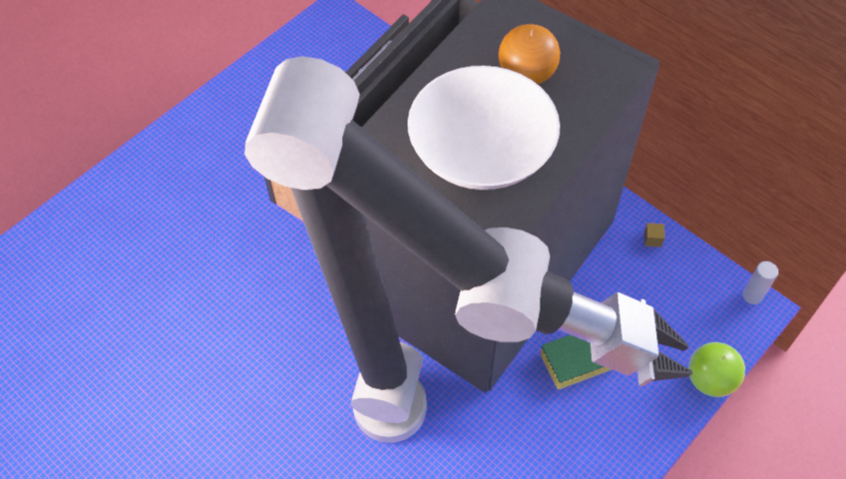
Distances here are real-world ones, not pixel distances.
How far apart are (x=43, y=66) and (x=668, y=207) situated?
5.988 ft

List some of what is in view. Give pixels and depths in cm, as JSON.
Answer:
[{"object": "sponge", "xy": [570, 360], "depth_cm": 152.3}, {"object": "bowl", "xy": [483, 127], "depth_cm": 129.0}]

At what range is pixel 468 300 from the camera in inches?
39.89

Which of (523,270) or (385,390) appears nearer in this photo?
(523,270)

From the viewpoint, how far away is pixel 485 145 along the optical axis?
1.275m

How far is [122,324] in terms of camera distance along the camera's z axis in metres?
1.597

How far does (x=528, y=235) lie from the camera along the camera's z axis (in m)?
1.043

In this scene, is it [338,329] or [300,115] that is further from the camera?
[338,329]

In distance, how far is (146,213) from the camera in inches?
67.39

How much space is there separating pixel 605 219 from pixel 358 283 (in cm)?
61.6

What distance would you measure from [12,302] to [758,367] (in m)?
1.658

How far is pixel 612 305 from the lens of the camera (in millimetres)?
1112

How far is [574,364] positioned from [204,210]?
0.696 m

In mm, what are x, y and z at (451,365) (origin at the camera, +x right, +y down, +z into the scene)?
(45, 198, 1532)

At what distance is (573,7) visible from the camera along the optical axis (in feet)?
6.809

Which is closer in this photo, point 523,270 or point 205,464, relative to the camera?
point 523,270

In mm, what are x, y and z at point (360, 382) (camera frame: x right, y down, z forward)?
(-89, 205, 1397)

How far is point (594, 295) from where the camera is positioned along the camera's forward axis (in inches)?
63.73
